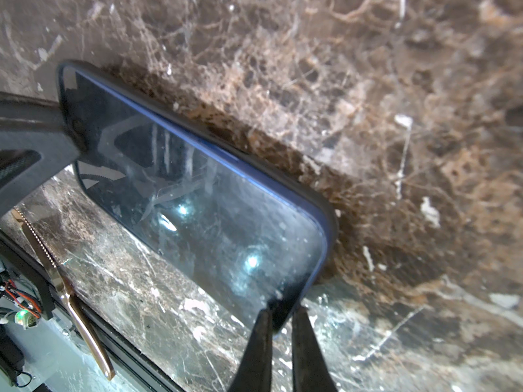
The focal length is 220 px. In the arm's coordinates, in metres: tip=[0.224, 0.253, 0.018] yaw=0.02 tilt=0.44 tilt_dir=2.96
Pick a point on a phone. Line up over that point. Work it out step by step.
Phone: at (238, 225)
Where the gripper would land: (280, 319)
Error right in the image ~ -0.017 m
Error up in the image ~ 0.039 m
Image right, in the arm's axes = (cos(yaw), sin(yaw)) = (cos(0.02), sin(0.02)) = (1.000, 0.020)
Image up, in the arm's axes = (-sin(yaw), cos(yaw)) = (-0.020, 1.000)
Move = error right * image right + error up * image up = -0.017 * (1.000, 0.020) + 0.039 * (-0.020, 1.000) = (-0.018, 0.039) m
Target = tip + move = (0.224, 0.253) + (-0.018, 0.039) = (0.206, 0.292) m
Length of the move = sqrt((-0.018)**2 + 0.039**2) = 0.043 m
Already lined up (within 0.02 m)? 0.043 >= 0.02, so no
